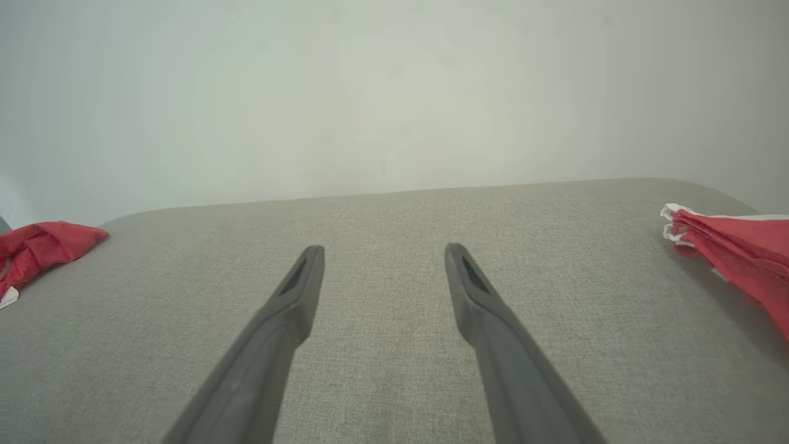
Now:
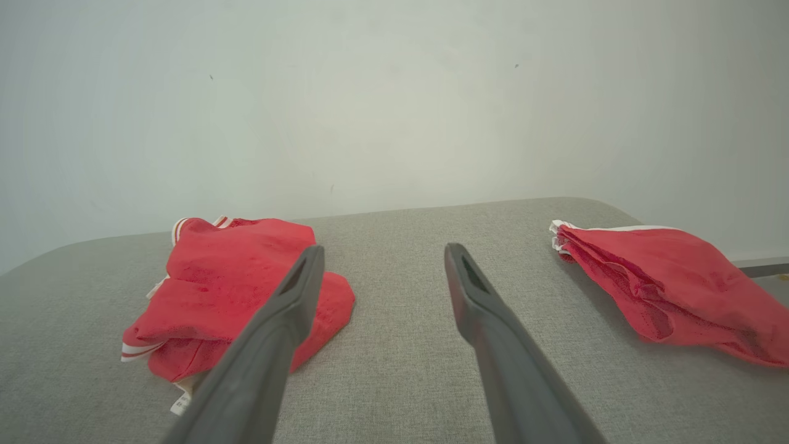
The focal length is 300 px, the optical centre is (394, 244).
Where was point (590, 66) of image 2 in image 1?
[696, 23]
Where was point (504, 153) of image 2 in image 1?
[582, 125]
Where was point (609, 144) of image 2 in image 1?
[710, 118]
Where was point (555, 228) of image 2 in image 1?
[669, 213]
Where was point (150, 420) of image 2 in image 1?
hidden
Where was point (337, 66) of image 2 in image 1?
[397, 26]
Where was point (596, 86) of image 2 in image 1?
[701, 47]
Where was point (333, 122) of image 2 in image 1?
[389, 90]
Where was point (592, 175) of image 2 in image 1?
[685, 154]
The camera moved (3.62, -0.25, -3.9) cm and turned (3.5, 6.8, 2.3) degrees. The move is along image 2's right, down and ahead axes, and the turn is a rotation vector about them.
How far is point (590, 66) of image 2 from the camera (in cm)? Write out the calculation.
Same point in image 1: (696, 23)
Lens distortion: too large to triangulate
Estimated depth ≈ 53.0 cm
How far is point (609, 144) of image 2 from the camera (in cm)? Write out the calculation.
Same point in image 1: (710, 118)
Lens distortion: too large to triangulate
Estimated depth ≈ 59.2 cm
